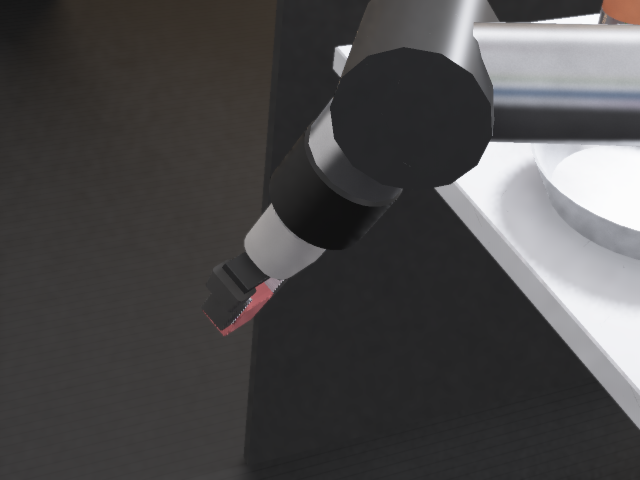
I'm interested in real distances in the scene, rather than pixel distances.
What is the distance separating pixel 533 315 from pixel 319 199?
4.314 feet

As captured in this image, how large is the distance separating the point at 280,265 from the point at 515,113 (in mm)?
190

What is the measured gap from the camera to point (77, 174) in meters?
2.481

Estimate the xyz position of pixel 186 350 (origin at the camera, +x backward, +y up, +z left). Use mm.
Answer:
(-2083, -192, 232)

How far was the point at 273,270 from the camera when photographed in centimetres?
74.6

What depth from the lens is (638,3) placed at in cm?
120.7

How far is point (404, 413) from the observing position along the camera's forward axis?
1966 millimetres

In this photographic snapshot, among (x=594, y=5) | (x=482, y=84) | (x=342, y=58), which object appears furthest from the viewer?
(x=594, y=5)

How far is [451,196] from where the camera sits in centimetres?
113.3

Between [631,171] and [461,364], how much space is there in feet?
2.757

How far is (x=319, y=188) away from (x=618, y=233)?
423mm

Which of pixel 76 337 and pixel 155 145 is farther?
pixel 155 145

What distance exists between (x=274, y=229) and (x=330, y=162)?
0.072 metres

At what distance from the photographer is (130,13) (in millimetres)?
3082

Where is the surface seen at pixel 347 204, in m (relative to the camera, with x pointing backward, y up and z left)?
(-0.688, 0.020, -0.016)

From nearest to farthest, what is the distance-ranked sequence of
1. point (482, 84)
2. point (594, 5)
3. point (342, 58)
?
point (482, 84) → point (342, 58) → point (594, 5)

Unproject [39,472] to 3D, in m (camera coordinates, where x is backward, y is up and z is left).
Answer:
(-1.834, -0.356, 0.429)

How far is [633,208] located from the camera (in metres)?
1.106

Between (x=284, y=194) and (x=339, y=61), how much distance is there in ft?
2.073

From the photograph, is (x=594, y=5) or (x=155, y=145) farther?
(x=155, y=145)

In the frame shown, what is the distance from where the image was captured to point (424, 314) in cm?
184.0

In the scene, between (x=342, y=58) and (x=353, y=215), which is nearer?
(x=353, y=215)

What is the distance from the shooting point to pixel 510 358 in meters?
1.994
